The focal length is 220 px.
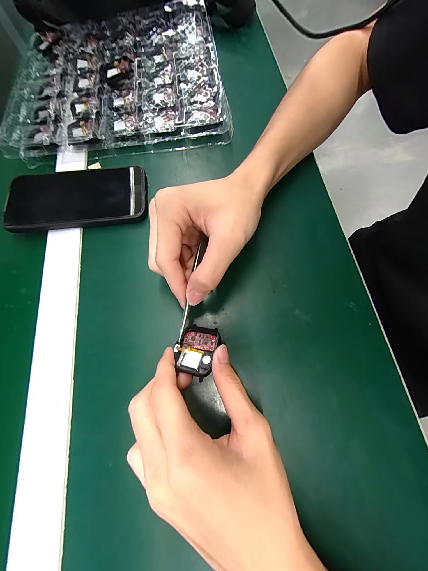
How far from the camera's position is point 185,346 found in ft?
0.648

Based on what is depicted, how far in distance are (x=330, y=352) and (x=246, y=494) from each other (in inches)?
5.36

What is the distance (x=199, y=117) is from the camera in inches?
11.17

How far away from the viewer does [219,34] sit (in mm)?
377

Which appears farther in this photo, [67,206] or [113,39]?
[113,39]

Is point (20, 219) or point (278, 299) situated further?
point (20, 219)

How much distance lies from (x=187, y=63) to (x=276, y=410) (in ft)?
1.520

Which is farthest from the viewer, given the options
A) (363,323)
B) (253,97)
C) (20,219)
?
(253,97)

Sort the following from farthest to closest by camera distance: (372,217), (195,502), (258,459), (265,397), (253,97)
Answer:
(372,217)
(253,97)
(265,397)
(258,459)
(195,502)

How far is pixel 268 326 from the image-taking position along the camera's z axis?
0.216m

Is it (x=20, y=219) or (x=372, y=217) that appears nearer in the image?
(x=20, y=219)

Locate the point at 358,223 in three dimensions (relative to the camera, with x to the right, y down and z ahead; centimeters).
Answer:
(71.2, -30.1, 106.5)

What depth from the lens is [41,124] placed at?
298mm

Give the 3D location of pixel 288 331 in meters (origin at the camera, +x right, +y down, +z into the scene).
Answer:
(0.074, 0.046, 0.212)

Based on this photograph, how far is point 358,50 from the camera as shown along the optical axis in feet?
0.829

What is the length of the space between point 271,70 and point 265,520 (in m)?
0.520

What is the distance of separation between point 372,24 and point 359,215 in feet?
3.295

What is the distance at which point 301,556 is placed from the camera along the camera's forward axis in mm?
119

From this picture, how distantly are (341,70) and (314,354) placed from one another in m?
0.321

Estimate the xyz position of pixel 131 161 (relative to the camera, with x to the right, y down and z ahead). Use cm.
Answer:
(-11.4, -17.0, 30.2)

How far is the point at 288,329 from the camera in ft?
0.698

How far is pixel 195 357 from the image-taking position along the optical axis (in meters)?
0.191

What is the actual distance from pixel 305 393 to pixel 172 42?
51.6cm
